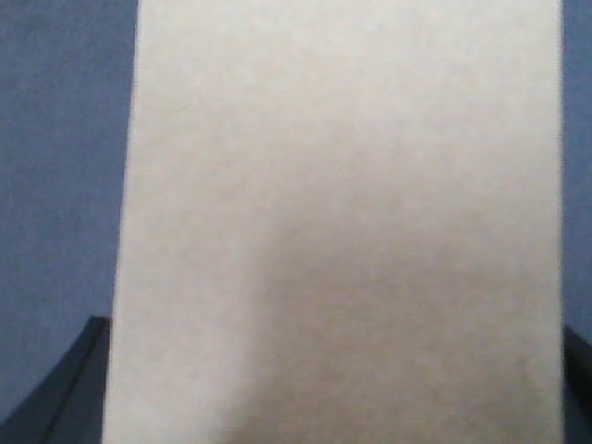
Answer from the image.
What depth would a depth sensor at the camera report for point (180, 216)? Round it.
8 centimeters

How far is the cardboard box @ (337, 149) from where the picture was taken? Round it.
8 centimeters

Depth-wise, how much farther is point (40, 222) than point (226, 245)? Round it.
25 centimeters

What is the true 3D distance from the cardboard box @ (337, 149) to point (290, 229)? Round it.
1 centimeter

How far from the camera would you say point (360, 78) is? Round it.
8 centimeters

Where along the depth axis is point (489, 179), counting from the camera? Round it.
8 centimeters

What distance separates point (196, 181) from the camera? Round it.
8 centimeters

Compute the depth of point (290, 229) in camera coordinates. Round it.
8 centimeters

